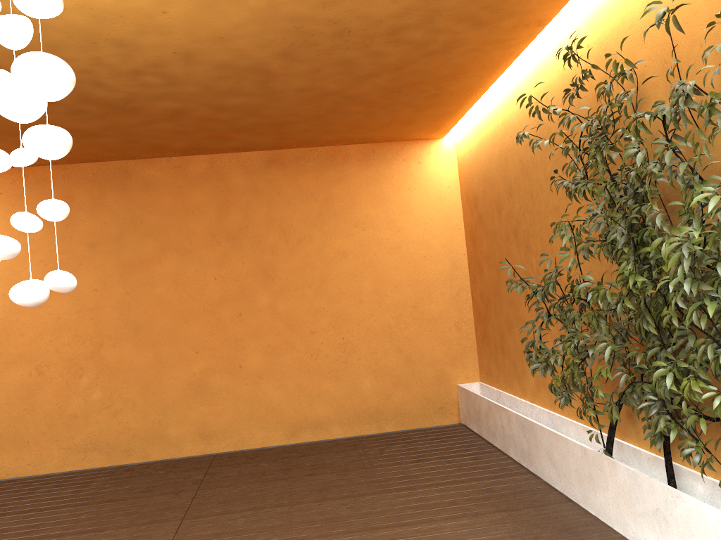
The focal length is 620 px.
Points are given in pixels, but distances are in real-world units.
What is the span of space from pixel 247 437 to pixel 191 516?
195cm

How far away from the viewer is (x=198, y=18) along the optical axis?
3.40m

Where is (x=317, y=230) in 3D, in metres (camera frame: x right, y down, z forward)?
(-0.45, -0.40, 6.44)

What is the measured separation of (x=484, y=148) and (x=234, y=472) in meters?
3.63

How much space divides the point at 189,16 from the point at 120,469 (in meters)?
4.31

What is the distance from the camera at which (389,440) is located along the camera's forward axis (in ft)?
19.6

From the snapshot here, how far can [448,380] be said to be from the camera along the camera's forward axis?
650cm

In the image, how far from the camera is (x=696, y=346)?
7.75 ft

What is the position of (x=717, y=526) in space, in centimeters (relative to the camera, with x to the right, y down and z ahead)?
(145, 104, 254)

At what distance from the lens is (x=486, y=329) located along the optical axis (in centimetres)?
618

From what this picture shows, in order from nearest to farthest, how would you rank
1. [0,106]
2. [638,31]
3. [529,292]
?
[0,106], [638,31], [529,292]

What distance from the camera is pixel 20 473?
6.00 metres

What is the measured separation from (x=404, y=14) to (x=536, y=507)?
3.06 m

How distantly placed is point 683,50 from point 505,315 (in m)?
3.06

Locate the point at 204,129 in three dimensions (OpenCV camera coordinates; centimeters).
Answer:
(-136, -123, 546)

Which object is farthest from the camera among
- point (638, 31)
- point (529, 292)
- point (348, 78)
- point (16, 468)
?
point (16, 468)

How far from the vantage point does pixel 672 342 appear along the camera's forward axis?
8.27 ft

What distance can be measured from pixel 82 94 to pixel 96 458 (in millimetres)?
3569

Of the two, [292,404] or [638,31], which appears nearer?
[638,31]

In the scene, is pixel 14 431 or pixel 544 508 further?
pixel 14 431

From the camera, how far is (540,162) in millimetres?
4532

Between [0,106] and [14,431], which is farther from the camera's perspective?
[14,431]

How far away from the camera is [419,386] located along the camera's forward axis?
6465mm
